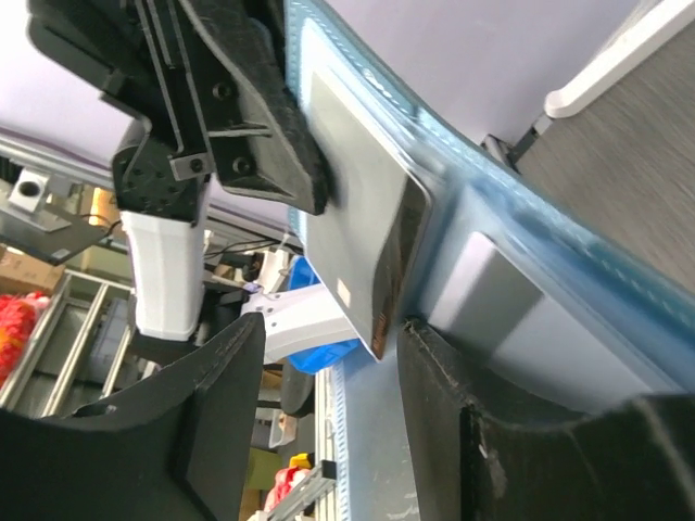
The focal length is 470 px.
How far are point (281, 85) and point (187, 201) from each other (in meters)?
0.191

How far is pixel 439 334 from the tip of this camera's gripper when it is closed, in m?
0.037

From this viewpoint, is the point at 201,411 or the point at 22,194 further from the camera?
the point at 22,194

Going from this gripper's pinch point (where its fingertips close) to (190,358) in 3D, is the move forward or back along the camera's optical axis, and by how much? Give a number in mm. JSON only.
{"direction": "back", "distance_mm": 48}

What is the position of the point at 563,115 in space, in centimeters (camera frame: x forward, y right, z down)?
(53.5, 24.4, -16.4)

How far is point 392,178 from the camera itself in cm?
12.2

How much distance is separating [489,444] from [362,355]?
778 millimetres

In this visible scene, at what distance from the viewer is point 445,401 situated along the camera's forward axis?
85 millimetres

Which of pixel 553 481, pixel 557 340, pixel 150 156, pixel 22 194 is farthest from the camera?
pixel 22 194

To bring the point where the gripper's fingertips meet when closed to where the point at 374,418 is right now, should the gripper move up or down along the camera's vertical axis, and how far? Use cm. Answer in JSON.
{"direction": "down", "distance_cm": 22.4}

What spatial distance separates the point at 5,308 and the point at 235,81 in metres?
4.147

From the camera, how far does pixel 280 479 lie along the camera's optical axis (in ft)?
7.332

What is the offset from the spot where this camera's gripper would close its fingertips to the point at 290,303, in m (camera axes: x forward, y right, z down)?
(0.322, -0.051, 0.023)

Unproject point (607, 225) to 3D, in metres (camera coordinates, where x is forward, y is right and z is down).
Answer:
(0.448, 0.246, -0.033)

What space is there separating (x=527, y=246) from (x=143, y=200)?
27.8 centimetres

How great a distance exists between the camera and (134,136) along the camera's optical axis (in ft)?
0.951

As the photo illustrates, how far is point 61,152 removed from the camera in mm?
658

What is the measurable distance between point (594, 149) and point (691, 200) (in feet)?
0.433

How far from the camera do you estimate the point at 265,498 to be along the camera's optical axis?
10.639ft

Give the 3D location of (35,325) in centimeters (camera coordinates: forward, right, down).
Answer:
(352.9, -240.3, 49.7)

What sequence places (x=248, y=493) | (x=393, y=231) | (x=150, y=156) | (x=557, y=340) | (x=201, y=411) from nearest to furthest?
1. (x=201, y=411)
2. (x=557, y=340)
3. (x=393, y=231)
4. (x=150, y=156)
5. (x=248, y=493)

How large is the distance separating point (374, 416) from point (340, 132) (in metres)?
0.652

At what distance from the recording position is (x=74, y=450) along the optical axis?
4.5cm

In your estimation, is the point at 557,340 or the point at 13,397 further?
the point at 13,397

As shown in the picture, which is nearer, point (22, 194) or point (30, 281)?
point (22, 194)

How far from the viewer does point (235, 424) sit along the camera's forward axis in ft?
0.345

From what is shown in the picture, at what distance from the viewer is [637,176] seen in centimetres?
43.5
